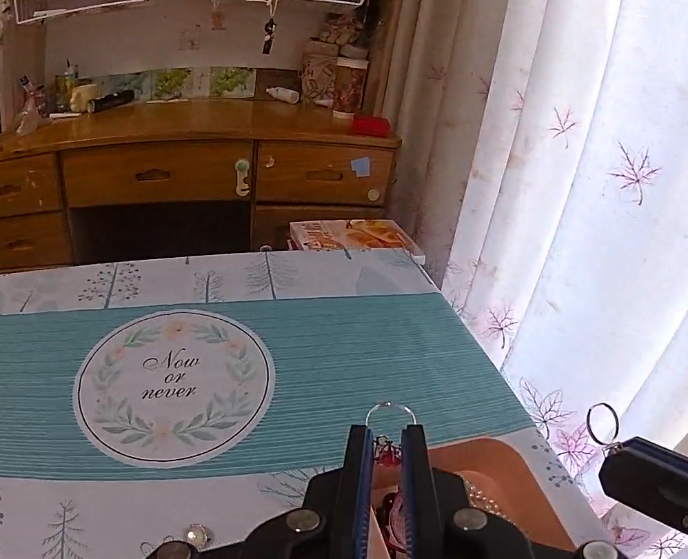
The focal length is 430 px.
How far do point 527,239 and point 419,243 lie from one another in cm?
44.1

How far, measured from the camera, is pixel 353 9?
3.791ft

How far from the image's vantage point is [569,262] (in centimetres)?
46.6

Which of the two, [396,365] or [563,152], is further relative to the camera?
[563,152]

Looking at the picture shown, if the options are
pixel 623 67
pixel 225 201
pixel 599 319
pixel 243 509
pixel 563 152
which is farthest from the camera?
pixel 225 201

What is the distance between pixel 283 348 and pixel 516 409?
243 mm

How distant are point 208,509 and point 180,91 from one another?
54.79 inches

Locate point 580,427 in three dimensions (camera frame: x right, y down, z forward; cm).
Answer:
(33.3, 20.6, 50.6)

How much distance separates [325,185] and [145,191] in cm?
43.8

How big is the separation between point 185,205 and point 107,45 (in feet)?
2.542

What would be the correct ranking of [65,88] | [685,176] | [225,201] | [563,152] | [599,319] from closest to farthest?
1. [685,176]
2. [599,319]
3. [563,152]
4. [225,201]
5. [65,88]

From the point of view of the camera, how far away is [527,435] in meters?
0.351

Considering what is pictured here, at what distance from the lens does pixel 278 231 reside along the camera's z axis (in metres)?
1.049

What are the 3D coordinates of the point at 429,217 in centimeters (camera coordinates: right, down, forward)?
(19.5, -14.6, 96.4)

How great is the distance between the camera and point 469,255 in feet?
2.600

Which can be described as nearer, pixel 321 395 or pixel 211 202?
pixel 321 395

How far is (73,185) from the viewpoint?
2.848ft

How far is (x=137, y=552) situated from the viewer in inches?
8.86

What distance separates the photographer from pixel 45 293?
1.481 ft

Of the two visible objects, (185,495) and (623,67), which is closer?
(185,495)

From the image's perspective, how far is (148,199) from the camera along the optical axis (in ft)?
3.074

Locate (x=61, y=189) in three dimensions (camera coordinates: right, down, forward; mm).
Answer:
(-703, -237, 863)

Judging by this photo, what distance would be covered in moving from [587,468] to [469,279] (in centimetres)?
43.7
